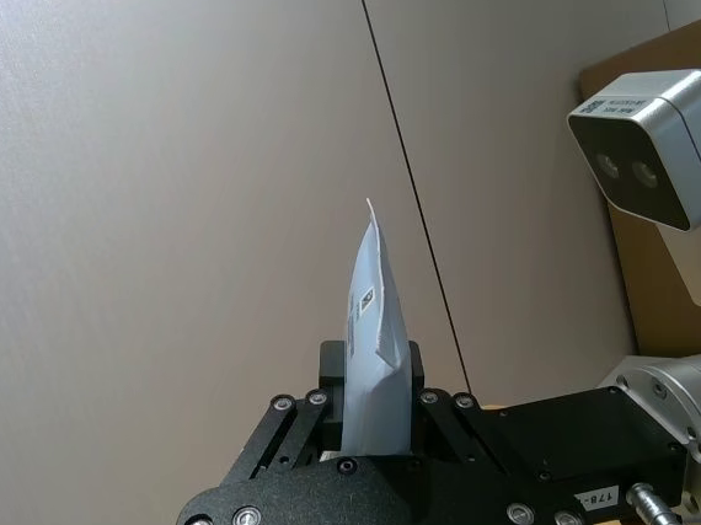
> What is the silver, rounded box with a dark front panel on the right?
A camera or sensor with two lenses
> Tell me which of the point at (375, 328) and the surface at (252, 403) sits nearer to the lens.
the point at (375, 328)
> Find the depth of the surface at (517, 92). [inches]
approx. 27 in
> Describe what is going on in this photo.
A black robotic gripper is holding a thin, pale blue packet upright between its jaws. Behind it is a plain greyish-beige surface crossed by a thin dark line. On the right are a silver device with two round lenses and a brown, cardboard-like object.
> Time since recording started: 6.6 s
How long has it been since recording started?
6.6 seconds
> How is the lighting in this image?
Soft and somewhat dim, brighter toward the upper left
